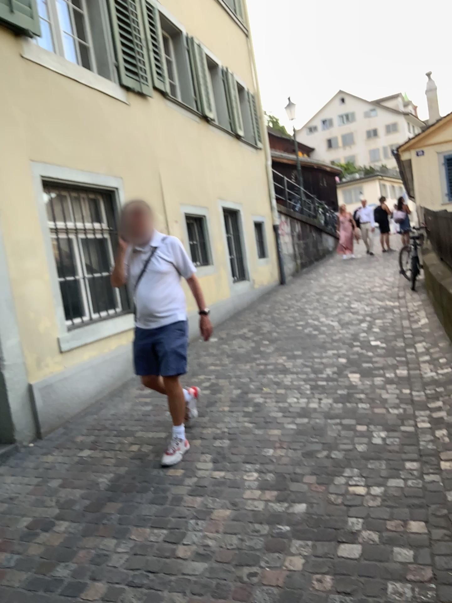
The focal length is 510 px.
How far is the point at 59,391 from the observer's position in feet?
13.9

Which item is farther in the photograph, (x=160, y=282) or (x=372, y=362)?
(x=372, y=362)

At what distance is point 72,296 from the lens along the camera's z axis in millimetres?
4680

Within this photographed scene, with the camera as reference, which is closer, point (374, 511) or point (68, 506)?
point (374, 511)

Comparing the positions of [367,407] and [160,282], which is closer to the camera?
[160,282]

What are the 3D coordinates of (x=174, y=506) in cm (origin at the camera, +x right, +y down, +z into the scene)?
(-29, 113, 278)

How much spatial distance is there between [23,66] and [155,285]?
237 centimetres

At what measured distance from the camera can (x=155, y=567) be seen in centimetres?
230

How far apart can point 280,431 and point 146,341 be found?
113 centimetres

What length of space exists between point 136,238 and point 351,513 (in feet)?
6.90

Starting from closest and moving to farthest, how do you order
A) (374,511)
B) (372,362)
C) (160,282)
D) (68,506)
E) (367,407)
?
(374,511)
(68,506)
(160,282)
(367,407)
(372,362)

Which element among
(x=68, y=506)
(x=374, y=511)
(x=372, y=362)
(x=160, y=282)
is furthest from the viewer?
(x=372, y=362)

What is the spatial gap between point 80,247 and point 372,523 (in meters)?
3.66

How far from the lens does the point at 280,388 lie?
445cm

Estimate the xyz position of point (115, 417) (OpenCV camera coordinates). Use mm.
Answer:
(-924, 971, 4199)

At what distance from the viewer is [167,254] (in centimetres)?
335

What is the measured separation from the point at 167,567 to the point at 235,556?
1.02 feet

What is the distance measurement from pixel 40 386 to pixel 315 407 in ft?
7.17

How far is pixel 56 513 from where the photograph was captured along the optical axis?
2.87 meters

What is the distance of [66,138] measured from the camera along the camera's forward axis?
4809 mm

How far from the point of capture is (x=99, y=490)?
3062 mm

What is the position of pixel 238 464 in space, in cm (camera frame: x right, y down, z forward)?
(7, 103, 316)

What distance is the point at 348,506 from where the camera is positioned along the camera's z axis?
2.56m
